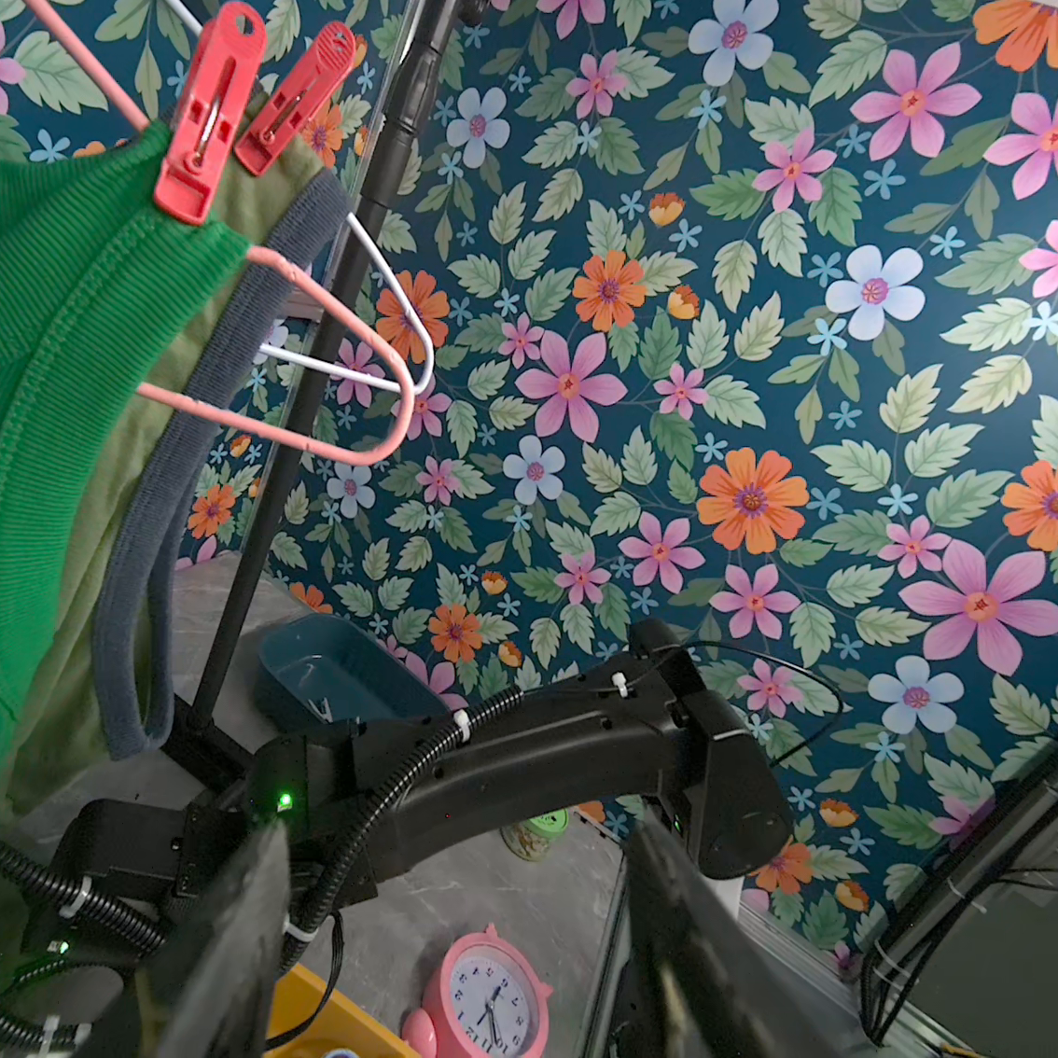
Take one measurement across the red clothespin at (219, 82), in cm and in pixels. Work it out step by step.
Real size: about 6.1 cm
Edge pixels: (176, 216), (245, 4)
Apparent size = sqrt((245 - 176)^2 + (216 - 4)^2) = 223 px
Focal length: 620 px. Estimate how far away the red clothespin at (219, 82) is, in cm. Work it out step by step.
Distance from the camera = focal length * real size / apparent size = 620 * 6.1 / 223 = 17.0 cm
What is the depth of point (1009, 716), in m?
0.68
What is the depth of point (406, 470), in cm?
96.2
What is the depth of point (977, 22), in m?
0.59
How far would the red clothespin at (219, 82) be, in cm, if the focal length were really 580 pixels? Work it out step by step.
Distance from the camera = focal length * real size / apparent size = 580 * 6.1 / 223 = 15.9 cm
